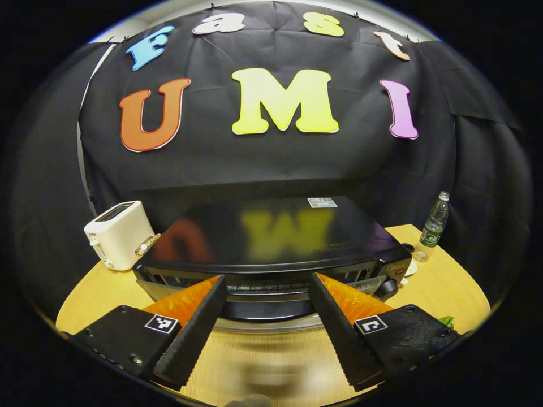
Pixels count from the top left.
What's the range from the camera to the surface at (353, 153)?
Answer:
525 mm
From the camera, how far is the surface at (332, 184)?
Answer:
550 mm
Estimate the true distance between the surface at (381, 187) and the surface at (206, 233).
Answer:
606 mm
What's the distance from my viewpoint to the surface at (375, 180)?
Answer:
555 mm
